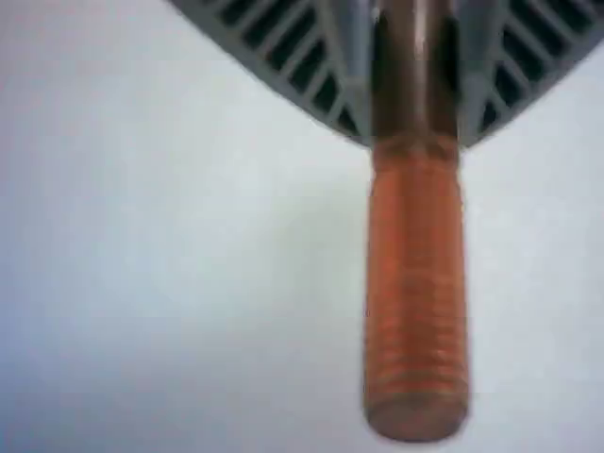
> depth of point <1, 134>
The camera is 6.6 in from point <1, 134>.
